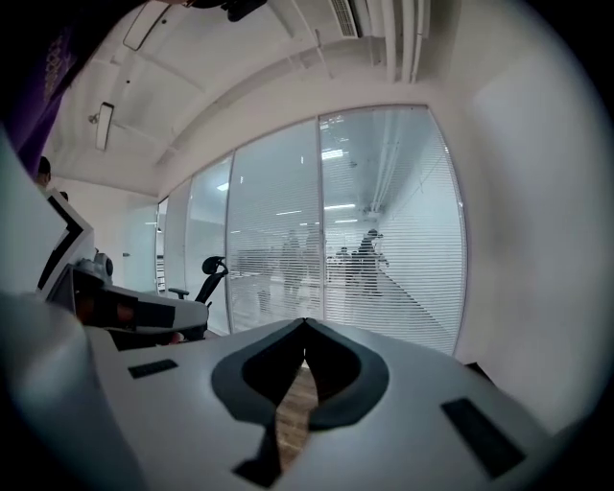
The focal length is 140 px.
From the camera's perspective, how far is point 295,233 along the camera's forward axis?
1.184m

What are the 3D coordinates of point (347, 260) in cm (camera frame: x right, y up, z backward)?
(29.6, -11.0, -102.6)

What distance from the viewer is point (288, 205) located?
4.005 feet

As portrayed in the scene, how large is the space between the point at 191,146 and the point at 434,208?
3794mm

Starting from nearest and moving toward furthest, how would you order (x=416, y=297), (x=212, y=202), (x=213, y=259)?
1. (x=416, y=297)
2. (x=213, y=259)
3. (x=212, y=202)

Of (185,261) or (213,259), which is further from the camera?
(185,261)

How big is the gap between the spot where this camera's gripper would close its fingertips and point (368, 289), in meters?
1.000

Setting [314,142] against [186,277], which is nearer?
[314,142]

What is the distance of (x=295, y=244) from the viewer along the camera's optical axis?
1177mm

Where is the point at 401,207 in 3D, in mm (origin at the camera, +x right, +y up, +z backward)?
(672, 269, -909)

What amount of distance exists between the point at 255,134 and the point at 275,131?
11.33 inches

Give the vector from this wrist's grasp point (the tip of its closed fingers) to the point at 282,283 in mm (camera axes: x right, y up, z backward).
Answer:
(-203, -274, -1100)

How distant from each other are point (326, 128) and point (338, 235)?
40.02 inches

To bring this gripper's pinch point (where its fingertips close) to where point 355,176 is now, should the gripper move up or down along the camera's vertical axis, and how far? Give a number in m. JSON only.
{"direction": "up", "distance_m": 0.585}

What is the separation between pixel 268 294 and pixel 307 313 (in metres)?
0.398

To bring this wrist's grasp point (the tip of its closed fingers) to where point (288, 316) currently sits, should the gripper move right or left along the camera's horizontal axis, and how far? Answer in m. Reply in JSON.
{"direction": "left", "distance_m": 0.156}

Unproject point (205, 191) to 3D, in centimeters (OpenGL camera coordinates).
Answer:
(-141.8, 75.7, -172.1)

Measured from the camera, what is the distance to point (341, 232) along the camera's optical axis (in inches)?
41.52

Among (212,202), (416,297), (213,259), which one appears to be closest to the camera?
(416,297)

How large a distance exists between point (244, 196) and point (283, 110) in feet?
3.609

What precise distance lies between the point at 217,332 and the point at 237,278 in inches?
35.01

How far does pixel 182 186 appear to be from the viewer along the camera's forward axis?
2048 millimetres

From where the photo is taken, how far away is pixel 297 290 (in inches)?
45.41

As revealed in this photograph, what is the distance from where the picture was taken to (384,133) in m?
0.953

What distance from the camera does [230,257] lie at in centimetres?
144.8

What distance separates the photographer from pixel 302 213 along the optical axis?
116.9 centimetres

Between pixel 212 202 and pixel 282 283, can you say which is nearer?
pixel 282 283
